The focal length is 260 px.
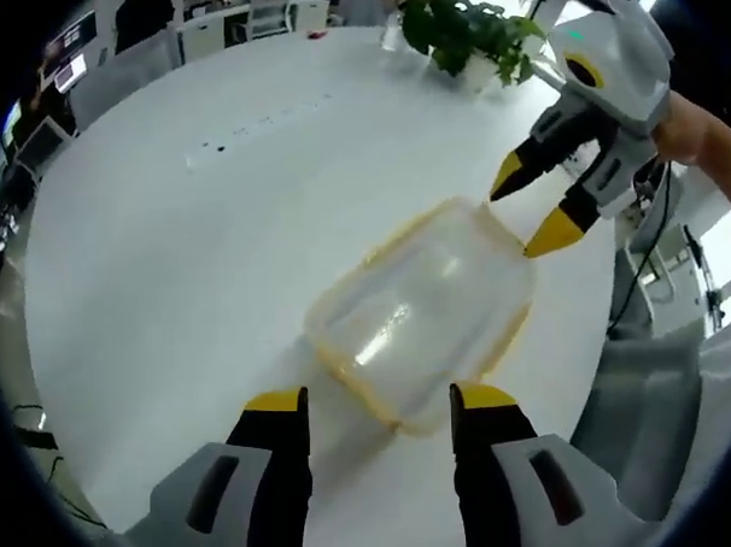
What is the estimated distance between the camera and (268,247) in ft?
0.776

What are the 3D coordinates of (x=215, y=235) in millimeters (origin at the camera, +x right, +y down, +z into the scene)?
(-157, -39, 233)

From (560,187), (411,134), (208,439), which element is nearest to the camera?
(208,439)

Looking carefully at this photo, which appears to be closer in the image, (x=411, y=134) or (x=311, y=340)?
(x=311, y=340)

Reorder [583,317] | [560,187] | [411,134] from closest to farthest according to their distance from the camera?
[583,317] → [411,134] → [560,187]

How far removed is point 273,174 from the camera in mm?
277

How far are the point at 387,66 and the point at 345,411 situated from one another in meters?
0.697

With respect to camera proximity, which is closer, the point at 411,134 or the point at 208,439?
the point at 208,439

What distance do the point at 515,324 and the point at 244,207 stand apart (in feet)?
1.058

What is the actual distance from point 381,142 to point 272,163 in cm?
15.4

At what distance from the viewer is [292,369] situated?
0.640 feet

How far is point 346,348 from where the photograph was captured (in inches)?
8.25

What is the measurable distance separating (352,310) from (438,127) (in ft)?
1.150

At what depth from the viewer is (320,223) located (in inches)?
10.11

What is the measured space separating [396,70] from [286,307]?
604 millimetres

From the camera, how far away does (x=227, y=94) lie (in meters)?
0.355

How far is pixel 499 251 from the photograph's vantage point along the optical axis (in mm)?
281

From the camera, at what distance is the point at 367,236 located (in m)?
0.259

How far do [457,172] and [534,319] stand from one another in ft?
0.738

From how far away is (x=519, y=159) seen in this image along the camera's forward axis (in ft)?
0.554

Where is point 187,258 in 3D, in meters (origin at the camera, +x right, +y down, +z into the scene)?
(-0.184, -0.014, 0.218)

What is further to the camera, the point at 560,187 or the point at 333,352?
the point at 560,187

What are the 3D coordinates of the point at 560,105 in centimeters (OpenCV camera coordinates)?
(14.6, -12.9, 12.0)
